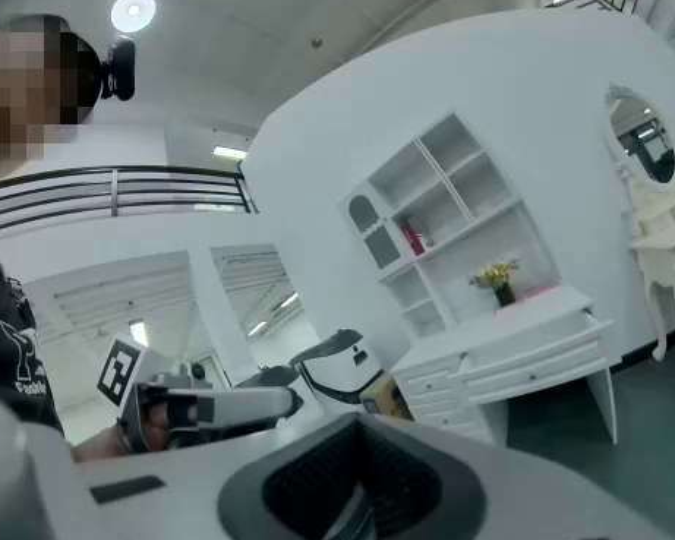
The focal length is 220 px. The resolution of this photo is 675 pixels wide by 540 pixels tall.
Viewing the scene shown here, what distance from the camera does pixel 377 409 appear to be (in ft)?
3.558

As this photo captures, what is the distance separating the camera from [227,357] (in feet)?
5.592

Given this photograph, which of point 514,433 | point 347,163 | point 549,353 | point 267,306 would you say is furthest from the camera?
point 267,306

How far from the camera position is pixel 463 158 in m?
1.280

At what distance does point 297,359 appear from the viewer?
1.583m

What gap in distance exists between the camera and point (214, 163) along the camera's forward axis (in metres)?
4.606

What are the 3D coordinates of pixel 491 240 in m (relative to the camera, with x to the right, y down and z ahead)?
(0.966, -0.220, 1.225)

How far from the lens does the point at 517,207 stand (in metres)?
1.105

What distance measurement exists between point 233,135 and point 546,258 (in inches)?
247.34

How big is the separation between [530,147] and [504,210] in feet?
1.637

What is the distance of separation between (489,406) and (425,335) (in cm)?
67.5

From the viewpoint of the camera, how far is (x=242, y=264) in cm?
301.0

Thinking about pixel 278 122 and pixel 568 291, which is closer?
pixel 568 291

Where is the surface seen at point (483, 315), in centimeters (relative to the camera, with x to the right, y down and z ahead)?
(91.7, 26.2, 118.6)

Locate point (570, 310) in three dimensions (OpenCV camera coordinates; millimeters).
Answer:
(861, 115, 554)

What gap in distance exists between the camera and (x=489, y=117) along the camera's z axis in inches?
44.46

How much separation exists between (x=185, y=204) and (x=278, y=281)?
2.276 meters

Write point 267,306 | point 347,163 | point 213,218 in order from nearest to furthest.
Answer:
point 347,163
point 213,218
point 267,306

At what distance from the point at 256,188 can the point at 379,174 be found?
6.178 feet

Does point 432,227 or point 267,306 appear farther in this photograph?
point 267,306

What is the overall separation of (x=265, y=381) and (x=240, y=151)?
17.374ft

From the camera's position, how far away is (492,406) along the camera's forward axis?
0.891 metres

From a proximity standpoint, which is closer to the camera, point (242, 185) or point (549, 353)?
point (549, 353)
